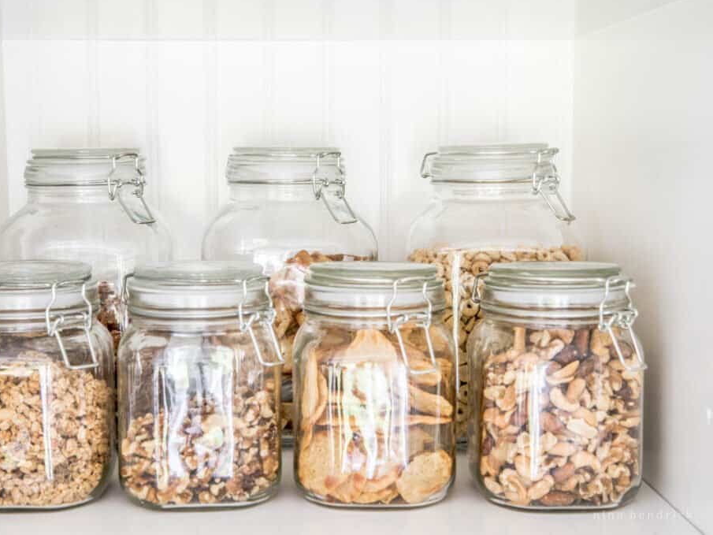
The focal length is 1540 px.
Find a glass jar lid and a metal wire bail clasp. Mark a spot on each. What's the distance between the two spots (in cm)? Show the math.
Glass jar lid: at (553, 289), depth ≈ 99.6 cm
Metal wire bail clasp: at (621, 323), depth ≈ 100.3 cm
Difference across the image ≈ 5.0 cm
Depth difference = 100.3 - 99.6 = 0.7 cm
Total distance = sqrt(difference across the image^2 + depth difference^2) = sqrt(5.0^2 + 0.7^2) = 5.0 cm
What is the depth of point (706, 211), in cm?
96.9
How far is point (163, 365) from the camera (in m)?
1.006
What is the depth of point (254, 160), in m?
1.164
